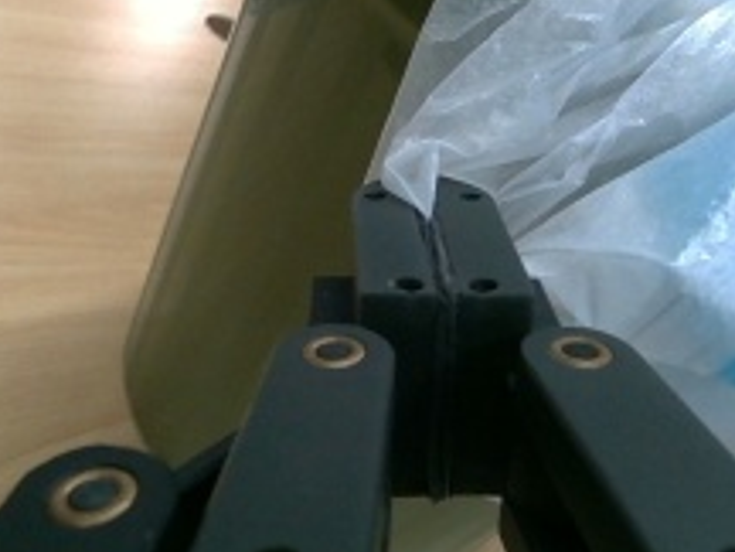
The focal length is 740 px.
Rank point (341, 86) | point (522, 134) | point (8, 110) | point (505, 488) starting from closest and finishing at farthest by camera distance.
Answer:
point (505, 488) → point (522, 134) → point (341, 86) → point (8, 110)

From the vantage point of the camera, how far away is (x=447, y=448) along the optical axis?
9.1 centimetres

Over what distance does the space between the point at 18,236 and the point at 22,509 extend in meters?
0.254

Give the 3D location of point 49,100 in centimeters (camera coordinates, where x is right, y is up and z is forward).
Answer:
(-15.7, 8.7, 36.2)

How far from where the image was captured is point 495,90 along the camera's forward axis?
0.125m

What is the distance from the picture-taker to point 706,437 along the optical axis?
2.53 inches

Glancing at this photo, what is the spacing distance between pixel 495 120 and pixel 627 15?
0.032 metres

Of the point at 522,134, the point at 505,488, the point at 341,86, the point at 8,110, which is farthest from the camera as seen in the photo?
the point at 8,110

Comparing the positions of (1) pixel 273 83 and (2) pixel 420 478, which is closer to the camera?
(2) pixel 420 478

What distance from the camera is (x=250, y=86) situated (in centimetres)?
18.0

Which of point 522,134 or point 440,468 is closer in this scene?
point 440,468

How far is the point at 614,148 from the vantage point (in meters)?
0.125

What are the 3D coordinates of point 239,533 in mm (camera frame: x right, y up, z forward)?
(-9, -19, 54)

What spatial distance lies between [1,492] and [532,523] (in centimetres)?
18.3

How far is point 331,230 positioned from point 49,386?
132 millimetres

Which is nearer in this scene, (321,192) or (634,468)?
(634,468)

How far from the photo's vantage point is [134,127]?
0.384 m

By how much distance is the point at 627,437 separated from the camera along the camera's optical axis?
0.211ft

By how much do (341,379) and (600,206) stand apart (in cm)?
6.8

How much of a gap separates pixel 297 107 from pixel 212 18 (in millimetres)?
417

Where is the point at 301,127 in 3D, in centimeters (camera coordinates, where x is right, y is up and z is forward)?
(-1.5, 3.3, 16.6)

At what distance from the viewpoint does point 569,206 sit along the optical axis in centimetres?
12.4

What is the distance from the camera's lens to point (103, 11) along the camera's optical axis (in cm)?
46.3
